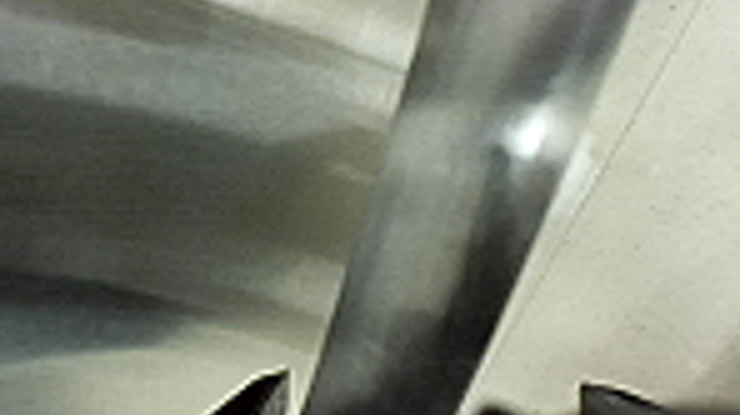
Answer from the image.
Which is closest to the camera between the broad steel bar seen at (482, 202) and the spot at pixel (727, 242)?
the broad steel bar seen at (482, 202)
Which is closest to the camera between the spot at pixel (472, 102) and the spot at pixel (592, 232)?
the spot at pixel (472, 102)
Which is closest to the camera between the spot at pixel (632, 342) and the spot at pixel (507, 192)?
the spot at pixel (507, 192)
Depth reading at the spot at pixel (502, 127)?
I'd say 8.7 centimetres.
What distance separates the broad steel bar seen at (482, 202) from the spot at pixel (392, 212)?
It's about 1.9 centimetres.
